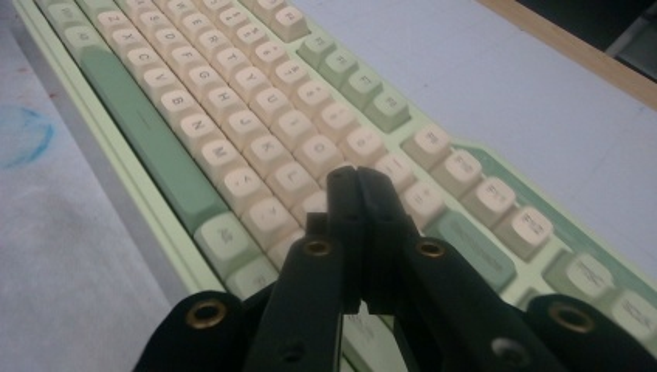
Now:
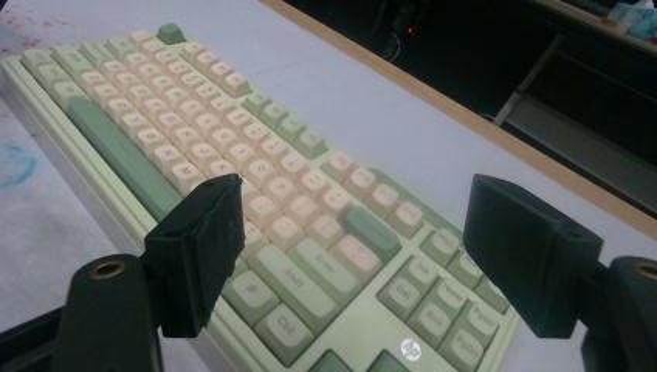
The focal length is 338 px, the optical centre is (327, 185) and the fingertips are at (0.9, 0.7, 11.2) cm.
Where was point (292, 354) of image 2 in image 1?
out of view
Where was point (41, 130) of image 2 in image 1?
[60, 90]
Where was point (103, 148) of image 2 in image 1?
[119, 118]
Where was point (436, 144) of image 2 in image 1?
[554, 103]
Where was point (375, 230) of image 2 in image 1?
[479, 248]
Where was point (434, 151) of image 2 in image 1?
[552, 112]
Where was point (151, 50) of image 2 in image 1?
out of view
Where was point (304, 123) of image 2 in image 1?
[380, 79]
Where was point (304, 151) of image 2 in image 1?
[379, 121]
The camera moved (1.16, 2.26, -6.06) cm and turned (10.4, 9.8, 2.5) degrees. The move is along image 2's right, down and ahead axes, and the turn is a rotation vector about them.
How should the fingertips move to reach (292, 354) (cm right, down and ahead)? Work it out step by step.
Match in image 1: out of view, so can't triangulate
Estimated depth ≈ 14.6 cm
Right of the camera = (x - centre x) × depth / focal length = (292 - 327) × 14.6 / 338 = -1.5 cm
Down from the camera = (y - centre y) × depth / focal length = (354 - 185) × 14.6 / 338 = 7.3 cm
From the fingertips = (right, down, depth) - fingertips = (-1.5, 7.3, 14.6) - (0.9, 0.7, 11.2) = (-2.4, 6.6, 3.4) cm
Between the fingers? no
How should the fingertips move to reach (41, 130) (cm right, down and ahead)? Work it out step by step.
Match in image 1: (60, 90)
Lens distortion: small
Corrected for the turn = (60, 90) rotated by (-10.4, -9.8, -2.5) degrees = (-41, 158)
Shift in x = -41 - 41 = -82 px
Pixels from centre = -41 - 327 = -368 px
Depth = (focal length × move right - pixels from centre × move ahead) / shift = (338 × 1.16 - (-368) × (-6.06)) / (-82) = (392.08 - 2230.08) / (-82) = -1838 / (-82) = 22.4 cm
Right of the camera ≈ -19.2 cm
Down from the camera ≈ -3.7 cm
From the fingertips = (right, down, depth) - fingertips = (-19.2, -3.7, 22.4) - (0.9, 0.7, 11.2) = (-20.1, -4.4, 11.2) cm
Between the fingers? no
